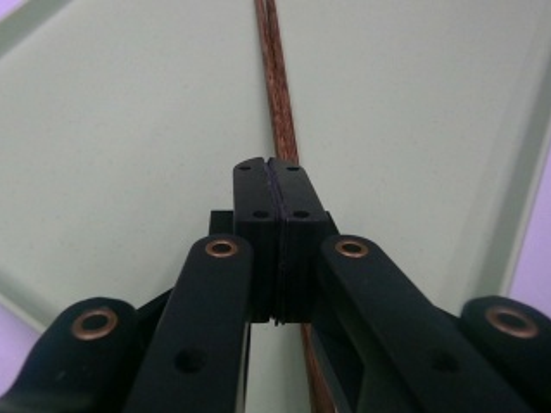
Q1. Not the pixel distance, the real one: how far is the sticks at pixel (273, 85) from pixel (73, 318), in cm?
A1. About 15.9 centimeters, straight-line.

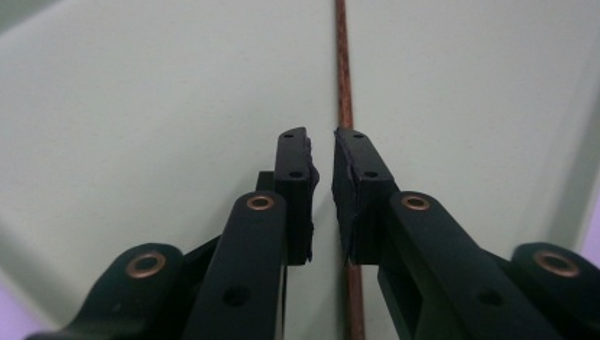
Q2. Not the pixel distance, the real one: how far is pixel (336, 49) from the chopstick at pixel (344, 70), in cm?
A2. About 1.6 centimeters, straight-line.

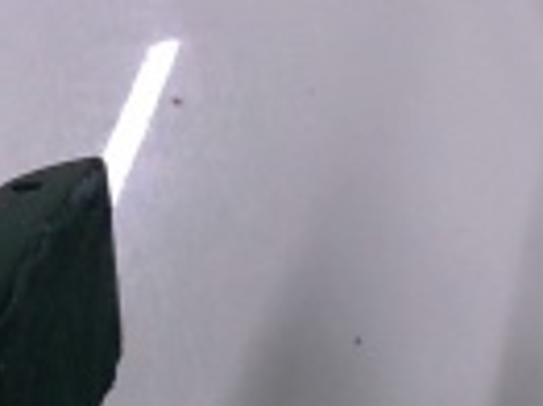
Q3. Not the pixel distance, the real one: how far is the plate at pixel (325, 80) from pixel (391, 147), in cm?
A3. About 1.7 centimeters, straight-line.

